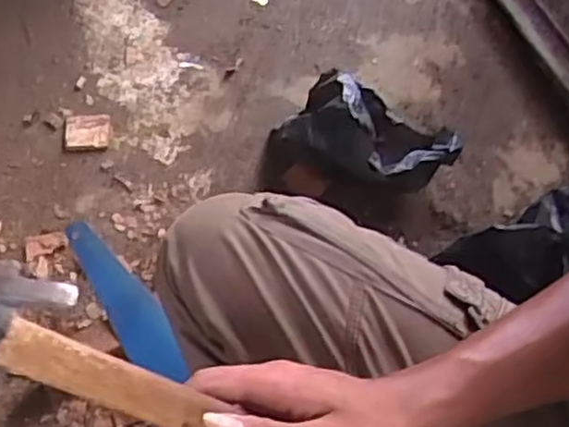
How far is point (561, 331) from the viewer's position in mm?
447

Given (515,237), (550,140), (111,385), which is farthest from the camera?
(550,140)

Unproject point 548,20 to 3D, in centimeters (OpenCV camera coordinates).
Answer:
(42.9, -31.4, 117.2)

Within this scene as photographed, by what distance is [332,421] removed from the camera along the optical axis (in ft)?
1.24

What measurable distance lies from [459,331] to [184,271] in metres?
0.20

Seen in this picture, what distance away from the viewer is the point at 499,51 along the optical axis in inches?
45.73

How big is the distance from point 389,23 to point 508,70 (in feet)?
0.70

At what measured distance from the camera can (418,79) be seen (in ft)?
3.75

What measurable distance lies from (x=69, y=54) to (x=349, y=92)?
435mm

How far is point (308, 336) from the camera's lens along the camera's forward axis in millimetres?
507

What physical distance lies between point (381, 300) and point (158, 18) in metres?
0.78

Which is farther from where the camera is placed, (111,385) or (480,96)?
(480,96)

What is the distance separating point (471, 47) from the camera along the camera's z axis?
116.5 cm

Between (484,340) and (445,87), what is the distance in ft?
2.47

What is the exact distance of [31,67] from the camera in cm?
105.9

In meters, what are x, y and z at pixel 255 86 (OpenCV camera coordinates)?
(-0.044, -0.193, 1.107)

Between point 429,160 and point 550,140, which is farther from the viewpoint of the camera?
point 550,140

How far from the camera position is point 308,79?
1106 millimetres

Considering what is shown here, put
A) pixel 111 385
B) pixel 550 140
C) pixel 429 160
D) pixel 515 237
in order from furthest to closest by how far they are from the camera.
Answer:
pixel 550 140 → pixel 429 160 → pixel 515 237 → pixel 111 385

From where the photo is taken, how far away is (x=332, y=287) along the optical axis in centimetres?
51.7

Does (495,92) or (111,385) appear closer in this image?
(111,385)

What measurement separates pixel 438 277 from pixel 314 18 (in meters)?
0.73

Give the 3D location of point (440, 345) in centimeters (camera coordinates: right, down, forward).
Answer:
(10.9, 9.2, 50.5)
